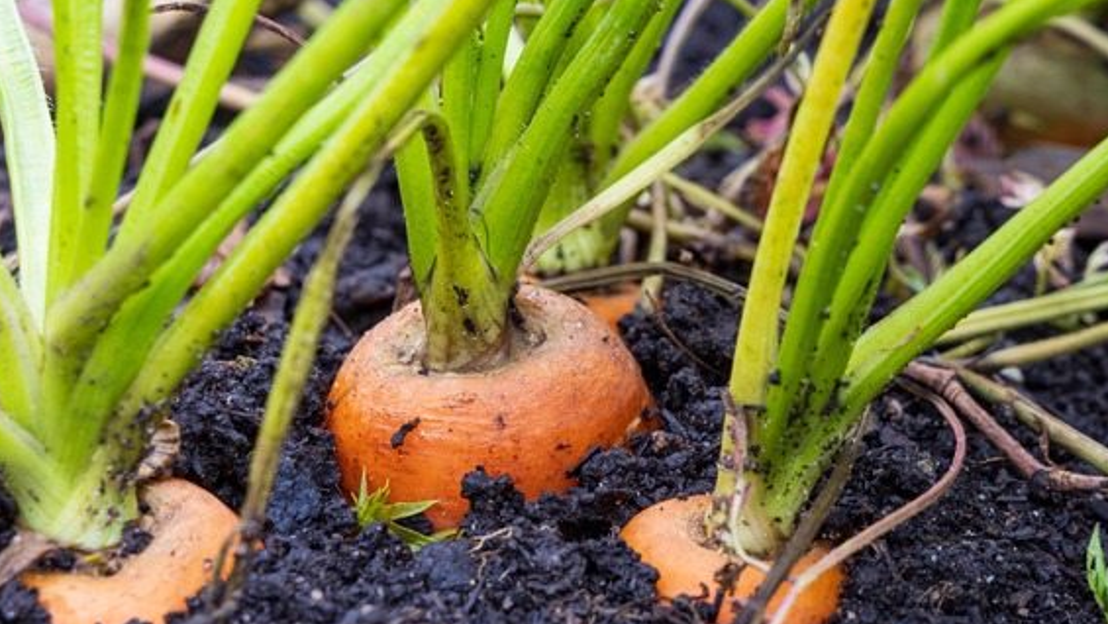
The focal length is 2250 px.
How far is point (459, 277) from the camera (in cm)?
31.9
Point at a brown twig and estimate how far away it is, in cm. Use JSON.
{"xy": [1091, 450], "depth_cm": 33.9}
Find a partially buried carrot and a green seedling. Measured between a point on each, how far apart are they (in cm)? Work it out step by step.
Partially buried carrot: at (485, 407), depth ≈ 31.7 cm
Green seedling: at (395, 515), depth ≈ 31.9 cm
Offset in the image plane ≈ 2.0 cm
Depth offset = 31.9 - 31.7 = 0.2 cm
Total distance = √(offset in the image plane² + depth offset²) = √(2.0² + 0.2²) = 2.0 cm
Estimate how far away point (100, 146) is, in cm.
28.6
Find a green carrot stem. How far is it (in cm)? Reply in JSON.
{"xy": [1026, 222], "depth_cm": 29.4}
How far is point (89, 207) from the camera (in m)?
0.290
